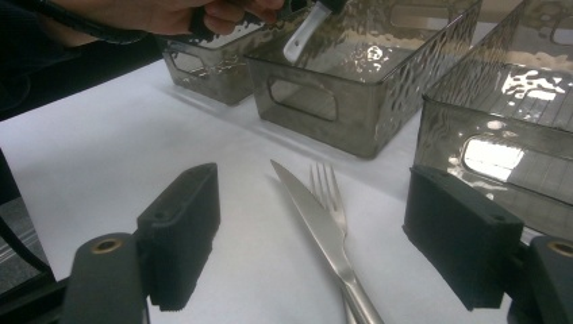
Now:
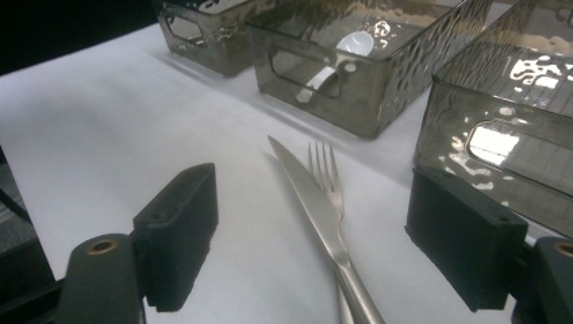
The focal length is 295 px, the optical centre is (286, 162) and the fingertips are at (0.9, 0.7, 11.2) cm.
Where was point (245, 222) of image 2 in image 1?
[250, 243]
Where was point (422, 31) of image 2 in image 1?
[411, 54]
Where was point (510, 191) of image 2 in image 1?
[509, 201]
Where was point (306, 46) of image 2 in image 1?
[302, 74]
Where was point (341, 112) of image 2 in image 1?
[339, 134]
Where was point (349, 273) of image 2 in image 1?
[355, 289]
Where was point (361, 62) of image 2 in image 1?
[355, 86]
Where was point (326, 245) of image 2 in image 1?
[331, 261]
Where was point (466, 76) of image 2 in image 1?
[457, 94]
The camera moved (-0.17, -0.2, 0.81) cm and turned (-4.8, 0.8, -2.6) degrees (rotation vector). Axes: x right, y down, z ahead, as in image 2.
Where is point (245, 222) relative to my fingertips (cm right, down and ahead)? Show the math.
In image 1: (250, 243)
Lens distortion: small
Corrected for the turn = (250, 243) rotated by (4.8, -0.8, 2.6) degrees = (244, 215)
Shift in y = 215 − 222 = -7 px, too small to triangulate
Depth ≈ 21.2 cm
Right of the camera = (x − centre x) × depth ÷ focal length = (245 − 286) × 21.2 ÷ 295 = -2.9 cm
Down from the camera = (y − centre y) × depth ÷ focal length = (222 − 162) × 21.2 ÷ 295 = 4.3 cm
From the fingertips = (right, down, depth) − fingertips = (-2.9, 4.3, 21.2) − (0.9, 0.7, 11.2) = (-3.8, 3.6, 10.0) cm
Would closing now pinch that exact spot? no
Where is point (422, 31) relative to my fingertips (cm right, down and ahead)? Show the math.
In image 1: (411, 54)
Lens distortion: small
Corrected for the turn = (411, 54) rotated by (4.8, -0.8, 2.6) degrees = (416, 32)
Shift in x = 416 − 422 = -6 px, too small to triangulate
Depth ≈ 23.4 cm
Right of the camera ≈ 10.9 cm
Down from the camera ≈ -10.5 cm
From the fingertips = (right, down, depth) − fingertips = (10.9, -10.5, 23.4) − (0.9, 0.7, 11.2) = (10.0, -11.2, 12.2) cm
Would closing now pinch that exact spot? no
